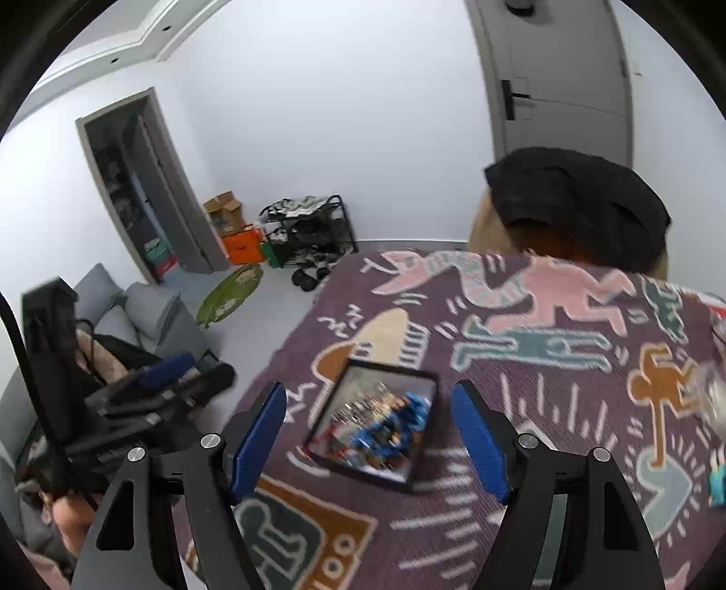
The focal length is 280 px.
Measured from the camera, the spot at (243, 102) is 1.5 meters away.
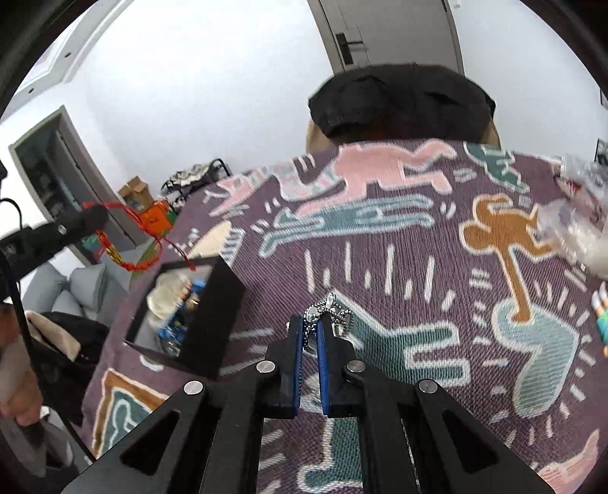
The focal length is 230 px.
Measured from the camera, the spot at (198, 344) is 0.2 meters away.
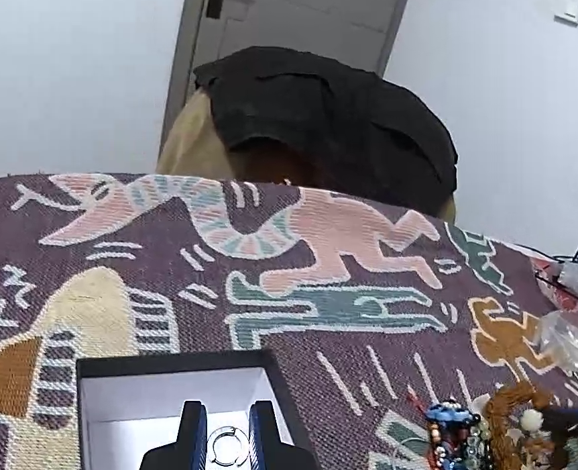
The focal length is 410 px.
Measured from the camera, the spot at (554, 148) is 1.0 meters away.
